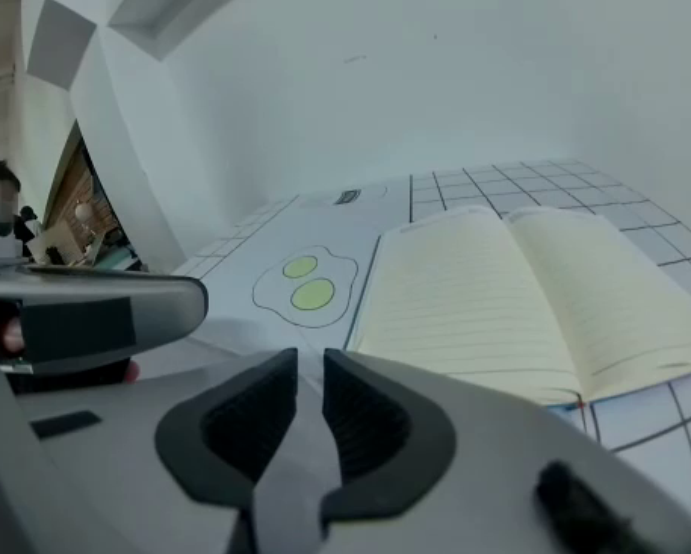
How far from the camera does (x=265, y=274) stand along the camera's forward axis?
283mm

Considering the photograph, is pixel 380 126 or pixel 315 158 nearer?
pixel 380 126

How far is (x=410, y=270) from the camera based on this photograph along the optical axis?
0.23 m

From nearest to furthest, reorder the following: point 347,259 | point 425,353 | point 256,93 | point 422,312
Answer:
1. point 425,353
2. point 422,312
3. point 347,259
4. point 256,93

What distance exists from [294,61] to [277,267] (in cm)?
48.4

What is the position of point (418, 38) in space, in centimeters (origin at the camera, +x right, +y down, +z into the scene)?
(16.9, -46.1, 30.7)

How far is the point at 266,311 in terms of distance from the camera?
225mm

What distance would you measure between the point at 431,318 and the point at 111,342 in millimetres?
189

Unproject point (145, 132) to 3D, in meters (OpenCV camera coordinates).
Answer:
(-0.557, -0.393, 0.411)

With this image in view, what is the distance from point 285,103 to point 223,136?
0.23m

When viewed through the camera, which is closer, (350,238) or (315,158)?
(350,238)

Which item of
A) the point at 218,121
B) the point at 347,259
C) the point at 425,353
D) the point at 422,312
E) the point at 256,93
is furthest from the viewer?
the point at 218,121

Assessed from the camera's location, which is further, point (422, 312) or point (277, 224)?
point (277, 224)

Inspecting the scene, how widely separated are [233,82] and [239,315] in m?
0.61

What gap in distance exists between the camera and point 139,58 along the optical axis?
31.3 centimetres

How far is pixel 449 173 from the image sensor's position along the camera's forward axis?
44.7 cm

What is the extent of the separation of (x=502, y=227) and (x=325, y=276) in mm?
208

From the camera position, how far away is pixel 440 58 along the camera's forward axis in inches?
12.79

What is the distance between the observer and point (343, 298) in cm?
21.7

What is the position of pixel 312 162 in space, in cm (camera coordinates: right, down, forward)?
(-8.0, -29.0, 52.9)

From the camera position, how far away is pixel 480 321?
16.2cm

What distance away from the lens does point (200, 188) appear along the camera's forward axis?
0.61m

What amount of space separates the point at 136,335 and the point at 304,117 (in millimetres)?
564
